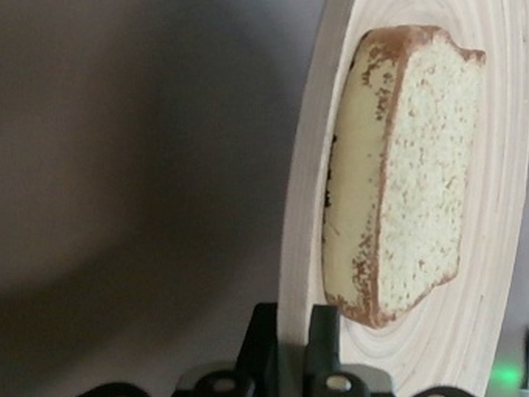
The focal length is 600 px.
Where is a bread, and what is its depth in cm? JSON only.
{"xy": [405, 124], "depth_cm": 17.3}
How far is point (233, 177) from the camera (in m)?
0.29
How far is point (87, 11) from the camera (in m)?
0.21
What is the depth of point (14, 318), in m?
0.18
